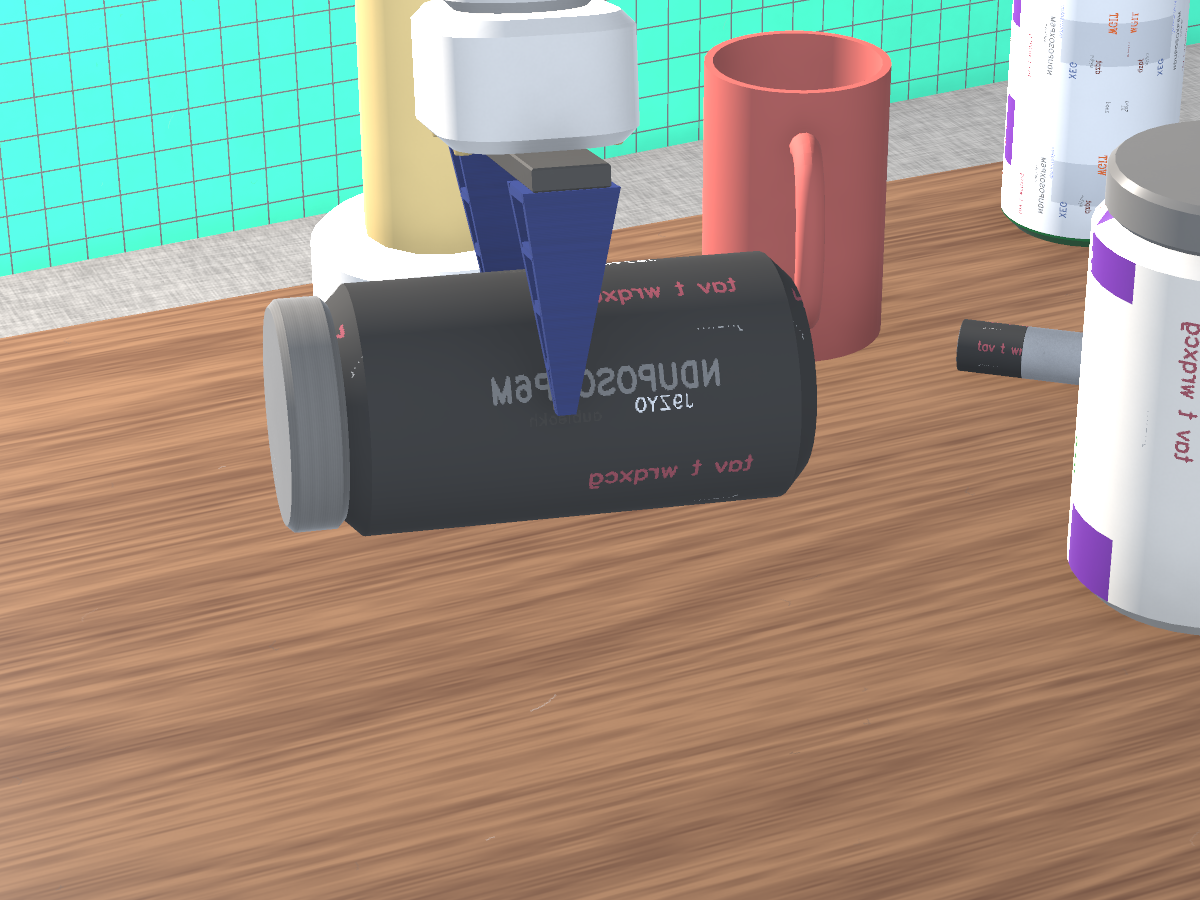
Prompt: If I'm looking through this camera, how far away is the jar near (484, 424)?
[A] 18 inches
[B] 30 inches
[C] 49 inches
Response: B

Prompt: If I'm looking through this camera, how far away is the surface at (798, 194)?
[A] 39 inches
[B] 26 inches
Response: A

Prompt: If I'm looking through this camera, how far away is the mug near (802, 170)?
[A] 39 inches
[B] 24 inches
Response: A

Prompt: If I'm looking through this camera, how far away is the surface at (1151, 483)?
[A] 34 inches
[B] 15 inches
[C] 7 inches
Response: A

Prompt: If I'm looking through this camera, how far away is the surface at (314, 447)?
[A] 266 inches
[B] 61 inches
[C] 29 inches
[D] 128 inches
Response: C

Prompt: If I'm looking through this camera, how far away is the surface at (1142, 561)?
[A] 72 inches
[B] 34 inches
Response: B

